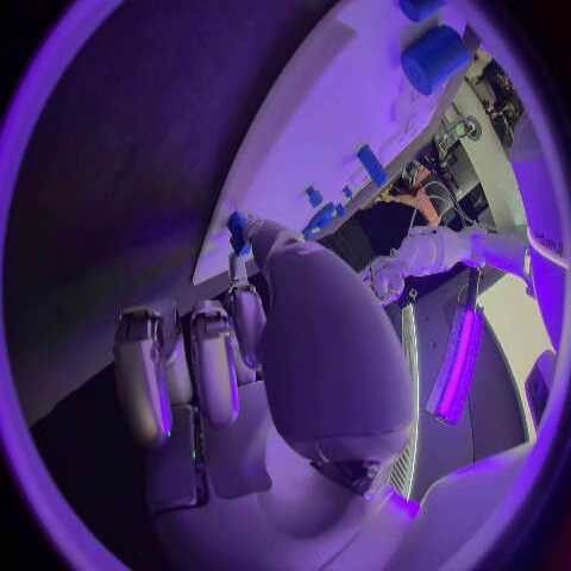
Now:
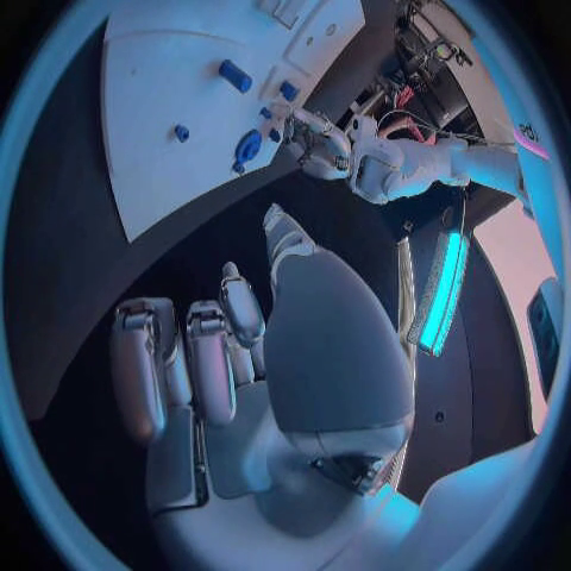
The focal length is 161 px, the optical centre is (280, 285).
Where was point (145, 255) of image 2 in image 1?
[196, 300]
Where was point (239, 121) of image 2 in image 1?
[330, 194]
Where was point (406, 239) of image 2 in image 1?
[410, 305]
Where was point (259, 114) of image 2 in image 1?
[342, 191]
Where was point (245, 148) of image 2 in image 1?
[321, 218]
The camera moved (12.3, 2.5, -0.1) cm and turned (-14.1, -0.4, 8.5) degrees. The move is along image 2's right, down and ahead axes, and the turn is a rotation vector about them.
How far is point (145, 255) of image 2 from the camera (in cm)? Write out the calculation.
Match in image 1: (196, 300)
Lens distortion: too large to triangulate
Depth by eye ≈ 24.1 cm
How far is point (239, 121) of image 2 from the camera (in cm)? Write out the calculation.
Match in image 1: (330, 194)
Lens distortion: too large to triangulate
Depth by eye ≈ 19.7 cm
